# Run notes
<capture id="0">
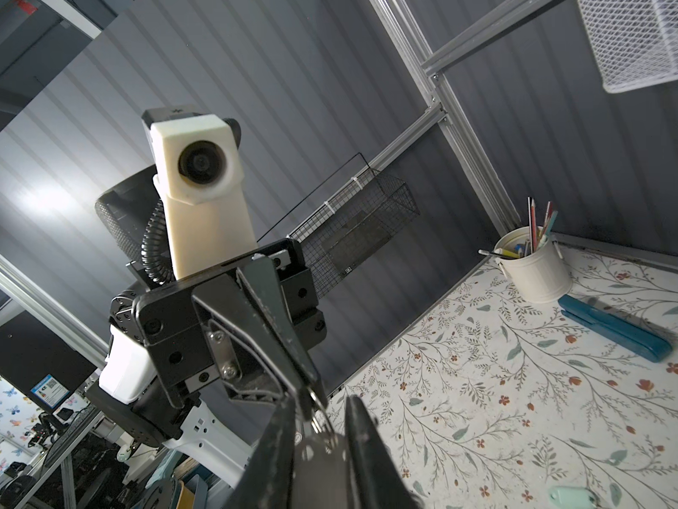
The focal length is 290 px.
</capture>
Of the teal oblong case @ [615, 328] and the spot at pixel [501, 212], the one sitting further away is the spot at pixel [501, 212].
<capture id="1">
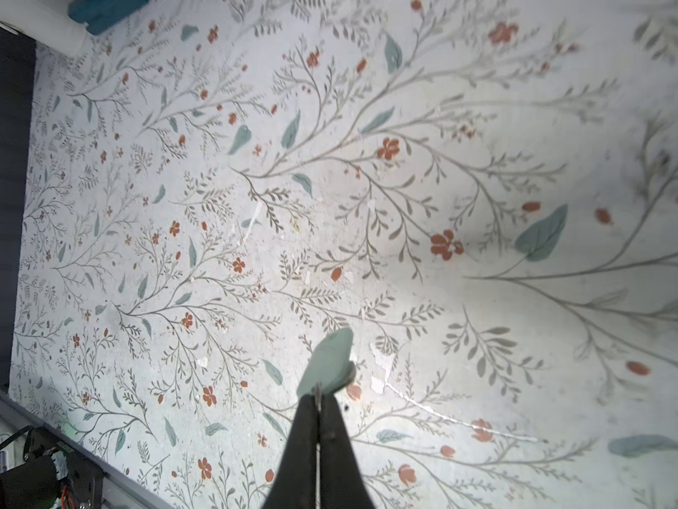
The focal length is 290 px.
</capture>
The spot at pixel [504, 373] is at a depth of 174 mm.
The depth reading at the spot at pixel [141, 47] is 352 mm.
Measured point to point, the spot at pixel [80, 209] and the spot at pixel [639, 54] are 599 mm apart.
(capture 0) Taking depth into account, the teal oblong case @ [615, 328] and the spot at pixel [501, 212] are 425 mm apart.
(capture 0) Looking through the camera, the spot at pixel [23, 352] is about 649 mm away.
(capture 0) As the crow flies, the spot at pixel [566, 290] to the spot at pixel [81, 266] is 1043 mm.
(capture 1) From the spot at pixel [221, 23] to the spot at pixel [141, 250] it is 257 mm.
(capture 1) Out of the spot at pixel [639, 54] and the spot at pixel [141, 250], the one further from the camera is the spot at pixel [141, 250].
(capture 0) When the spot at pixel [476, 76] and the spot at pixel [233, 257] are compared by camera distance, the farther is the spot at pixel [476, 76].
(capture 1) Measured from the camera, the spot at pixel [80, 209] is 403 mm away.
